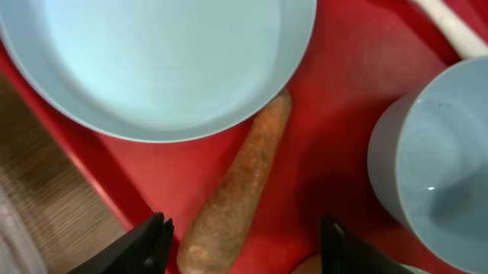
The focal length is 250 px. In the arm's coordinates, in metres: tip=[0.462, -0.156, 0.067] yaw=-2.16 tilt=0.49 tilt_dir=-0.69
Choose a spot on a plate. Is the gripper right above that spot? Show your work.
Plate: at (152, 62)
Spot straight below the gripper: (238, 200)
Gap right in the picture: about -0.055 m
Gap up in the picture: about 0.085 m
Picture right, in the arm's axes = (cos(yaw), sin(yaw)) = (cos(-2.16), sin(-2.16)) = (-0.556, -0.831)
Picture up, in the arm's axes = (-sin(yaw), cos(yaw)) = (0.831, -0.556)
Move = gap right * picture right + gap up * picture up = -0.055 * (-0.556, -0.831) + 0.085 * (0.831, -0.556) = (0.101, -0.002) m
Goal = tip + move = (0.462, -0.156) + (0.101, -0.002) = (0.563, -0.158) m
Distance to move = sqrt(0.101^2 + (-0.002)^2) = 0.101 m
Lined up (within 0.02 m)? 0.101 >= 0.02, so no
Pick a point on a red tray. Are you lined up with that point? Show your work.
Red tray: at (328, 99)
Spot straight below the gripper: (238, 200)
Gap right in the picture: about 0.064 m
Gap up in the picture: about 0.063 m
Picture right, in the arm's axes = (cos(yaw), sin(yaw)) = (cos(-2.16), sin(-2.16)) = (-0.556, -0.831)
Picture up, in the arm's axes = (-sin(yaw), cos(yaw)) = (0.831, -0.556)
Move = gap right * picture right + gap up * picture up = 0.064 * (-0.556, -0.831) + 0.063 * (0.831, -0.556) = (0.017, -0.088) m
Goal = tip + move = (0.462, -0.156) + (0.017, -0.088) = (0.479, -0.244) m
Distance to move = sqrt(0.017^2 + (-0.088)^2) = 0.090 m
Lined up (within 0.02 m)? 0.090 >= 0.02, so no
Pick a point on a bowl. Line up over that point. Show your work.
Bowl: at (435, 159)
Spot straight below the gripper: (238, 200)
Gap right in the picture: about 0.143 m
Gap up in the picture: about 0.021 m
Picture right, in the arm's axes = (cos(yaw), sin(yaw)) = (cos(-2.16), sin(-2.16)) = (-0.556, -0.831)
Picture up, in the arm's axes = (-sin(yaw), cos(yaw)) = (0.831, -0.556)
Move = gap right * picture right + gap up * picture up = 0.143 * (-0.556, -0.831) + 0.021 * (0.831, -0.556) = (-0.062, -0.131) m
Goal = tip + move = (0.462, -0.156) + (-0.062, -0.131) = (0.400, -0.287) m
Distance to move = sqrt((-0.062)^2 + (-0.131)^2) = 0.145 m
Lined up to begin with (within 0.02 m)? 0.145 >= 0.02, so no
